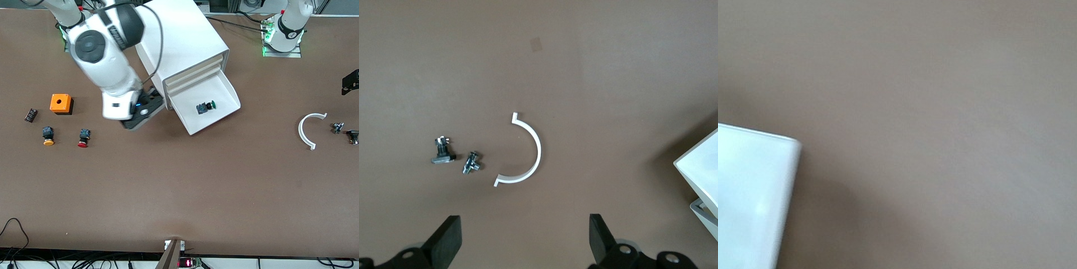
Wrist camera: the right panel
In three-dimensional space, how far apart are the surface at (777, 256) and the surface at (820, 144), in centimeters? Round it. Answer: 14
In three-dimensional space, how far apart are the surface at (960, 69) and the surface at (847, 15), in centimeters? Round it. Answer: 15
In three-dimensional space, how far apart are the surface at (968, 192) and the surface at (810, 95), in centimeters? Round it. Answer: 21
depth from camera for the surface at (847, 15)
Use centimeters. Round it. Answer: 46
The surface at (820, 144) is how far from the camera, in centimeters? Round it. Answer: 45
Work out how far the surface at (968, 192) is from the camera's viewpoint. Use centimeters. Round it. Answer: 44
